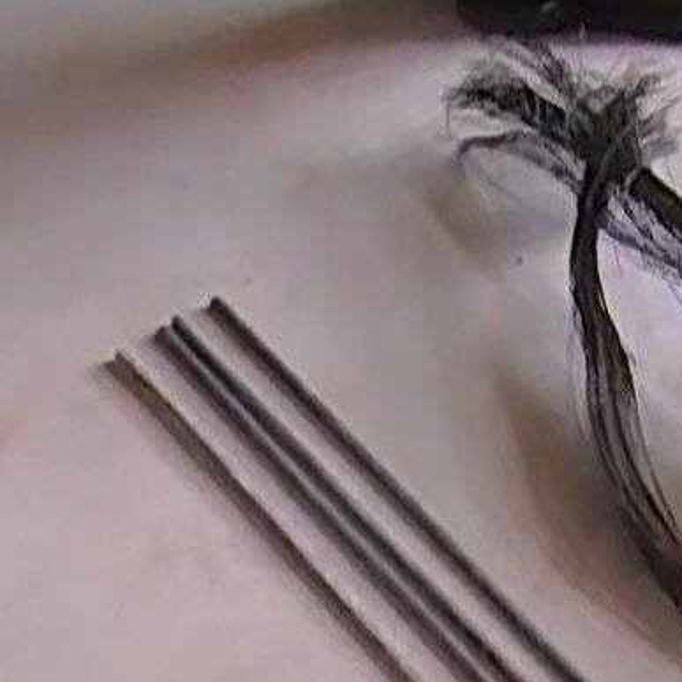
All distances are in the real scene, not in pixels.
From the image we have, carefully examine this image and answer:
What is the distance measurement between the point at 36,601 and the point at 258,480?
131mm

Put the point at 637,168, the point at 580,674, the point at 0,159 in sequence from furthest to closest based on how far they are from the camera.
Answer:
the point at 0,159 → the point at 637,168 → the point at 580,674

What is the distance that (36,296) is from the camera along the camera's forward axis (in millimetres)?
853

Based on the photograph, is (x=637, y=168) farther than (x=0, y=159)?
No

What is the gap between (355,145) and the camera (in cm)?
96.2

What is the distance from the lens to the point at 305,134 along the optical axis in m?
0.98

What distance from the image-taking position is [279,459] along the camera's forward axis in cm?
77.2

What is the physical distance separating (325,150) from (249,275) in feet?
0.42

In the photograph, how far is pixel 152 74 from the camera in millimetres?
1021

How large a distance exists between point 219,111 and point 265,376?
30.3cm

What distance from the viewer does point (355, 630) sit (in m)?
0.72

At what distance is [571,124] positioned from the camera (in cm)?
89.2

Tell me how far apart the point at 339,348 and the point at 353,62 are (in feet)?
0.85

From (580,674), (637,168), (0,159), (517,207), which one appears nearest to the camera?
(580,674)

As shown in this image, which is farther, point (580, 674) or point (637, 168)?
point (637, 168)

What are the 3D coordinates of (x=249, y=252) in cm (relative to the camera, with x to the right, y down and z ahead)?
(-5.7, -5.5, 91.0)

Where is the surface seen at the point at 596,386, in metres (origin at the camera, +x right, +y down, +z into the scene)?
(0.147, 0.026, 0.804)

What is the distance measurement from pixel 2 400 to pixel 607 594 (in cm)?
34.7

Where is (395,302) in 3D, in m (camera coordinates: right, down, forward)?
(0.035, -0.024, 0.894)

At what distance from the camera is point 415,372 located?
884 mm

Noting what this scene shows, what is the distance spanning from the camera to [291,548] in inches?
29.48

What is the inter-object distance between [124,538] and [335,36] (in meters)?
0.47

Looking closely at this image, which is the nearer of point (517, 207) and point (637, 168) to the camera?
point (637, 168)
